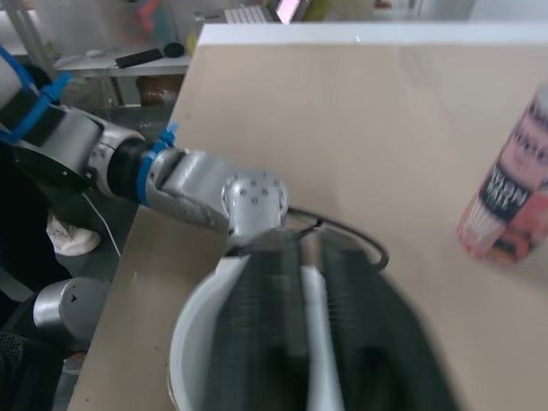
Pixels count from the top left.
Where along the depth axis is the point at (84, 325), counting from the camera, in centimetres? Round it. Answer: 42
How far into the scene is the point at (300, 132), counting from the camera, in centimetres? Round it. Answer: 46
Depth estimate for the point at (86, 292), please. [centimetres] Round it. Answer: 44
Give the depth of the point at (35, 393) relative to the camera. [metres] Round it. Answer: 0.35
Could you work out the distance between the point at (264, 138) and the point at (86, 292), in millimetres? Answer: 299
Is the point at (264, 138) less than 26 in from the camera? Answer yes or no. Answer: yes
